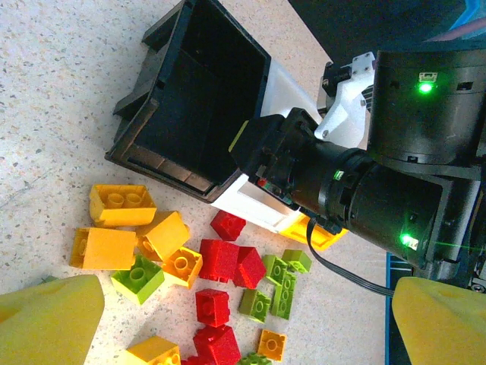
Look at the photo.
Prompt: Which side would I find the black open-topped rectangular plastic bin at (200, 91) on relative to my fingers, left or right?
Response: Left

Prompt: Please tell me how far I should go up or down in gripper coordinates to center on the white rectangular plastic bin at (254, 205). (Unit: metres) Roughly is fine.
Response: Down 0.11 metres

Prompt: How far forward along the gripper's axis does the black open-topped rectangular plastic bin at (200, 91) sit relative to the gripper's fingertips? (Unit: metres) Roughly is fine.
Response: 0.30 metres

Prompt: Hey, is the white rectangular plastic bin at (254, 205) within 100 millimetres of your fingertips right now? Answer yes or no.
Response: No

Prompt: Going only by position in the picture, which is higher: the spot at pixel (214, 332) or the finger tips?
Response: The finger tips

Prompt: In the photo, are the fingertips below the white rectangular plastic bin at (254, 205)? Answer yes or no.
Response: Yes

